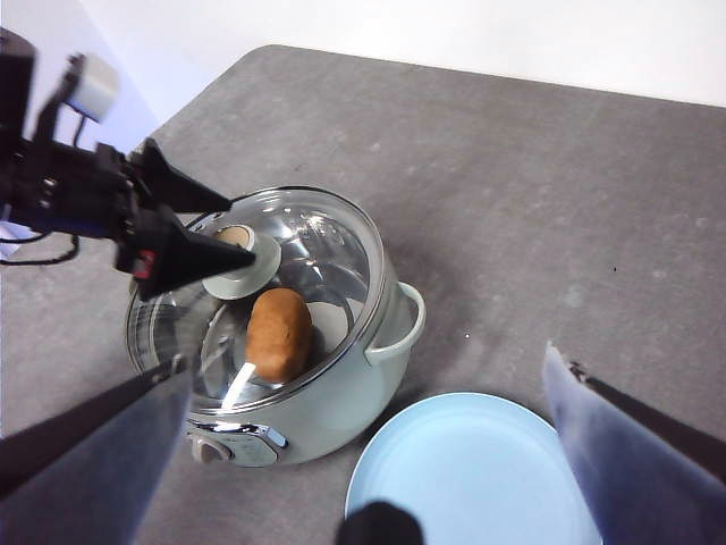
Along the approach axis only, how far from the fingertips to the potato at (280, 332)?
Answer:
29.7 centimetres
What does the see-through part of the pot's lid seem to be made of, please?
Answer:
Clear glass
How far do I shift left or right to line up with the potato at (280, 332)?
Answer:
left by 8.2 centimetres
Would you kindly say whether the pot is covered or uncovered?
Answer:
The pot is covered by a clear lid.
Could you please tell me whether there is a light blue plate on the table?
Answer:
Yes, there is a light blue plate on the table.
